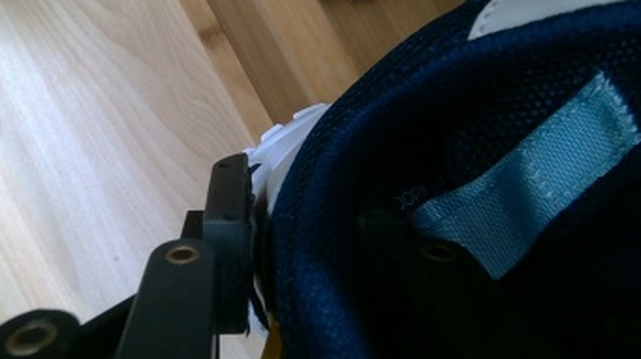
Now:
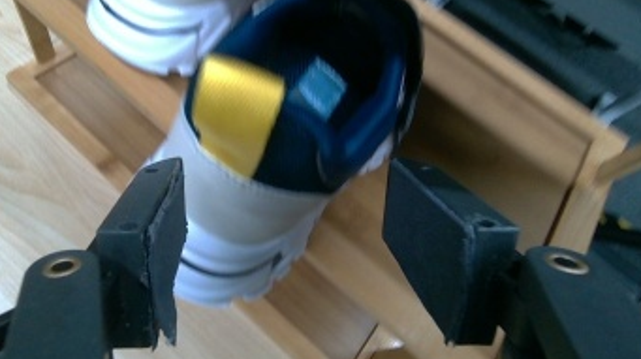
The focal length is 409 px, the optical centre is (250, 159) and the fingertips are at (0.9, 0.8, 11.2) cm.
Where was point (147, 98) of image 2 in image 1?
[284, 17]
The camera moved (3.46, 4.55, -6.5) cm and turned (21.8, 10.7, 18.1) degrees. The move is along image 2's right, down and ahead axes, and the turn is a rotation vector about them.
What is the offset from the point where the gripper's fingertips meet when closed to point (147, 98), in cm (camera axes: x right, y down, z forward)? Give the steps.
Same point in image 1: (284, 17)
Lens distortion: small
With the camera's turn undone = (284, 17) rotated by (-21.8, -10.7, -18.1) degrees = (188, 184)
Parallax in y = 184 - 98 = 86 px
Pixels from centre = 184 - 159 = 25 px
Depth = (focal length * move down - pixels from centre * move ahead) / parallax = (409 * 4.55 - 25 * (-6.5)) / 86 = (1860.95 - (-162.5)) / 86 = 2023.45 / 86 = 23.5 cm
Right of the camera = (x - centre x) * depth / focal length = (147 - 250) * 23.5 / 409 = -5.9 cm
Down from the camera = (y - centre y) * depth / focal length = (98 - 159) * 23.5 / 409 = -3.5 cm
From the fingertips = (right, down, depth) - fingertips = (-5.9, -3.5, 23.5) - (0.9, 0.8, 11.2) = (-6.8, -4.3, 12.3) cm
Between the fingers? no
